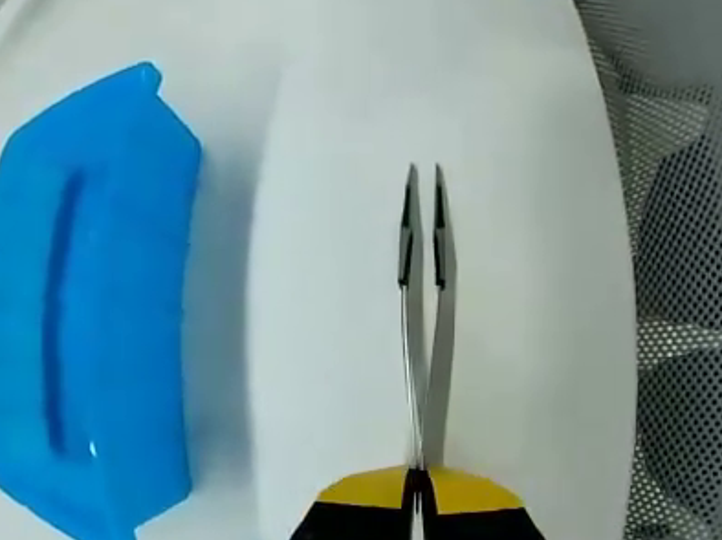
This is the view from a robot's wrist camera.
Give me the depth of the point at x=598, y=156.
Approximately 12.8 centimeters

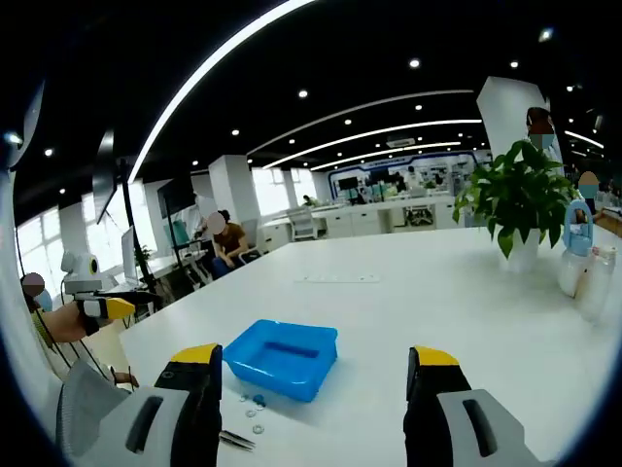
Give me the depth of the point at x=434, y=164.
Approximately 454.4 centimeters

